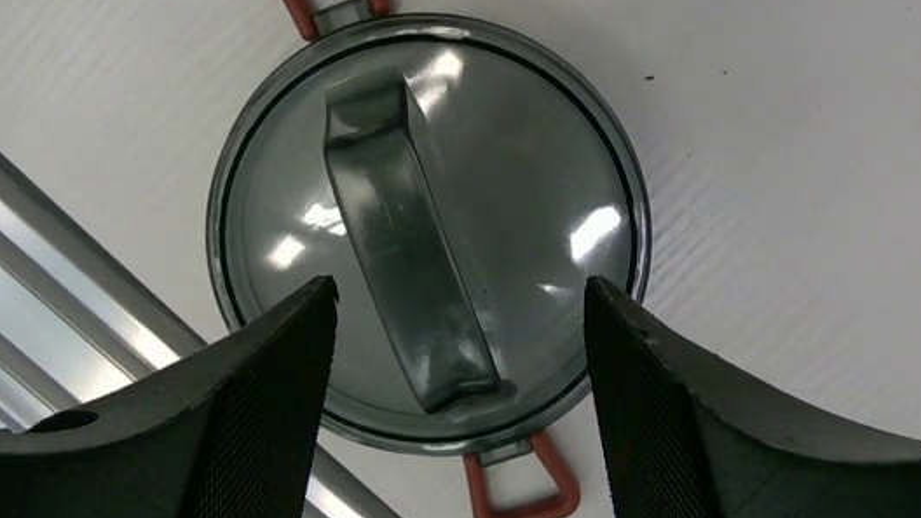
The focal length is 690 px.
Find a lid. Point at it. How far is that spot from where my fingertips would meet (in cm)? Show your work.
Where the fingertips would meet: at (455, 287), depth ~ 14.9 cm
Lid: at (470, 250), depth ~ 22.2 cm
Ahead = object depth - fingertip depth = 22.2 - 14.9 = 7.3 cm
Right of the fingertips ~ 0.3 cm
Down from the fingertips ~ -0.2 cm
Total distance = sqrt(ahead**2 + right**2 + down**2) = sqrt(7.3**2 + 0.3**2 + (-0.2)**2) = 7.3 cm
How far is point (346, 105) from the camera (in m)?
0.200
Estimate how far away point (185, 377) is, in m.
0.089
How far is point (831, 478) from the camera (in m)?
0.049
